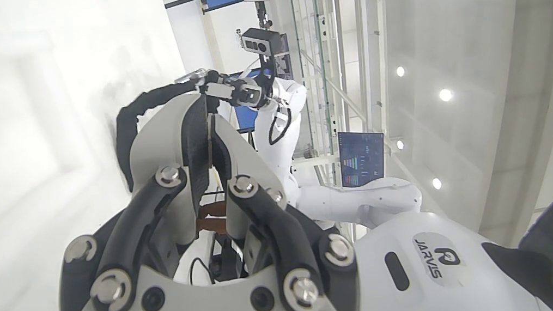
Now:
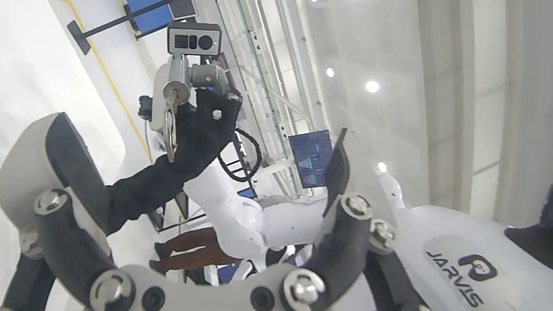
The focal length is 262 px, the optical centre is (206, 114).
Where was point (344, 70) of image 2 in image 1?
[416, 71]
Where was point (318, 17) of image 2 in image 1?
[399, 8]
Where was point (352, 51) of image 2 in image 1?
[430, 53]
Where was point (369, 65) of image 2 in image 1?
[447, 71]
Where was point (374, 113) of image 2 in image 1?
[440, 123]
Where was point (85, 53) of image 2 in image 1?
hidden
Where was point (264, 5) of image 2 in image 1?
out of view
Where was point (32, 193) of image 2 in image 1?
moved
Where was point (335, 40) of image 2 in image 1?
[414, 37]
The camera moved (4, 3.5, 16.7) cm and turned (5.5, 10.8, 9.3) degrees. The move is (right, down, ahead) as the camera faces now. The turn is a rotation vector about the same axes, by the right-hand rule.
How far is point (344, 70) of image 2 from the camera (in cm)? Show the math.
In image 1: (416, 71)
Lens distortion: too large to triangulate
Depth by eye ≈ 486.0 cm
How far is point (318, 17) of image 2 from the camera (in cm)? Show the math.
In image 1: (399, 8)
Lens distortion: too large to triangulate
Depth by eye ≈ 480.8 cm
